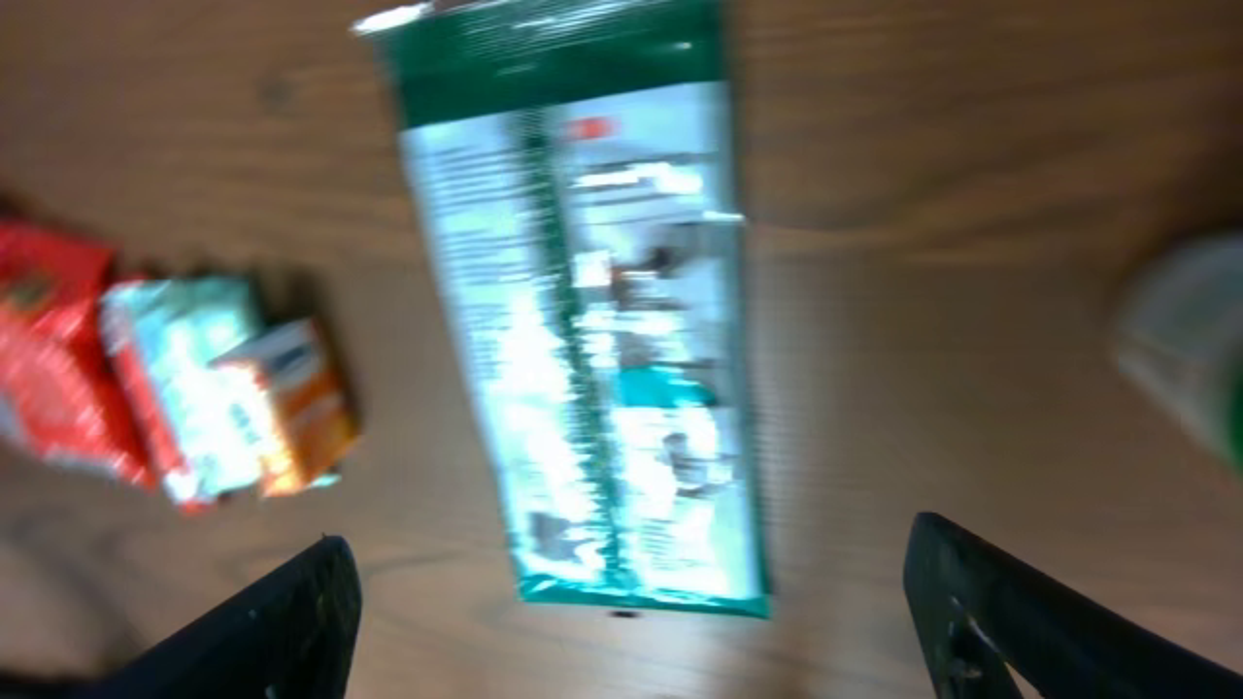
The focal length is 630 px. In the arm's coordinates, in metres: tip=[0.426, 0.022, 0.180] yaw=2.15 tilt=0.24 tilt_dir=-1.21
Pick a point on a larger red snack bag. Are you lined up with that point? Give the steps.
Larger red snack bag: at (67, 420)
Going straight down, the gripper lands at: (720, 275)
Offset right in the image ≈ -0.367 m
Offset up in the image ≈ -0.108 m
Image right, in the arm's axes = (cos(yaw), sin(yaw)) = (cos(2.15), sin(2.15)) = (-0.547, 0.837)
Image up, in the arm's axes = (-sin(yaw), cos(yaw)) = (-0.837, -0.547)
Move = offset right × image right + offset up × image up = -0.367 × (-0.547, 0.837) + (-0.108) × (-0.837, -0.547) = (0.291, -0.248) m
Target = tip + move = (0.426, 0.022) + (0.291, -0.248) = (0.717, -0.226) m
Length of the move = √(0.291² + (-0.248)²) = 0.382 m
Lined up (within 0.02 m)? 0.382 ≥ 0.02, so no
